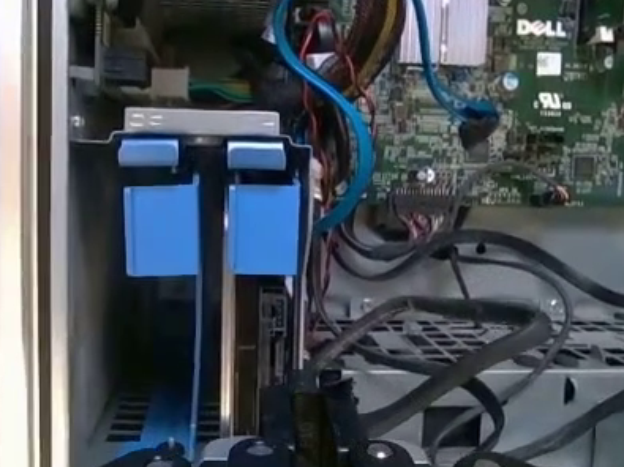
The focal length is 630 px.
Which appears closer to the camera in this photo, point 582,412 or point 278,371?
point 278,371

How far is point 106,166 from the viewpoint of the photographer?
196 mm

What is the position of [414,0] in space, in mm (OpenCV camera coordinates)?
(35, -79, 214)

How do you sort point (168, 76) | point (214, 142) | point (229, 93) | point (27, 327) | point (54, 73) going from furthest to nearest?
point (27, 327) → point (229, 93) → point (168, 76) → point (214, 142) → point (54, 73)

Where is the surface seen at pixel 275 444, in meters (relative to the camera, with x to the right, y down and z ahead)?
(-0.007, 0.040, 0.119)

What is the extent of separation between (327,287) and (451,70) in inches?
5.04

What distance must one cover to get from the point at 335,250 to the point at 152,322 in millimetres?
104

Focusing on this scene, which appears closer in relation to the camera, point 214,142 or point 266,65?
point 214,142

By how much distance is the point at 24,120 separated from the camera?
31.1cm

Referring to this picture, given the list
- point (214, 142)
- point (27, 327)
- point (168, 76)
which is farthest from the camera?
point (27, 327)

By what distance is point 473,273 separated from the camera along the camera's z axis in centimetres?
35.0

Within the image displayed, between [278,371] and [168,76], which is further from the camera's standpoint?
[168,76]

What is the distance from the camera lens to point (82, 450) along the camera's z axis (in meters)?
0.19

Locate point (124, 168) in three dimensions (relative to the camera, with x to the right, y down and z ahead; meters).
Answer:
(-0.054, -0.019, 0.174)

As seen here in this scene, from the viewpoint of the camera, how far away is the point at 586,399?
0.27 meters

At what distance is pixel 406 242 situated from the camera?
0.32m

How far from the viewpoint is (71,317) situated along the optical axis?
17.7cm

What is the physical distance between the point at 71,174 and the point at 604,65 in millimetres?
281

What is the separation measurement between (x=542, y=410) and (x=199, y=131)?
0.602ft

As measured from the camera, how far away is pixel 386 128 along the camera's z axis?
322mm

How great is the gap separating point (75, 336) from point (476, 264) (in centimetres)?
22.9

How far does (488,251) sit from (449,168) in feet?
0.18

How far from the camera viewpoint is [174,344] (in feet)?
1.06
